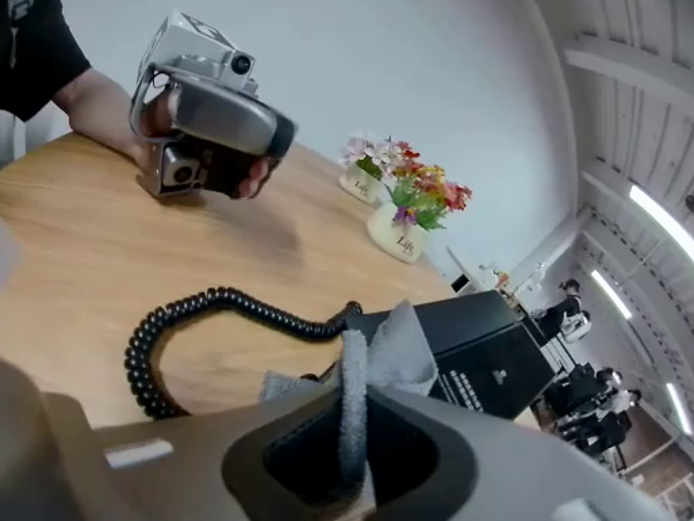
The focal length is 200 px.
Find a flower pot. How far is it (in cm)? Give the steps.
Pixel: (401, 240)
Edges: (374, 215), (420, 253)
Apparent size = sqrt((420 - 374)^2 + (253 - 215)^2) = 60 px
True size ≈ 11.7 cm
Distance = focal length * true size / apparent size = 200 * 11.7 / 60 = 39.0 cm
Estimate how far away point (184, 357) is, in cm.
8.7
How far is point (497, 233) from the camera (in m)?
2.233
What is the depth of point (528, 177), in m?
1.691
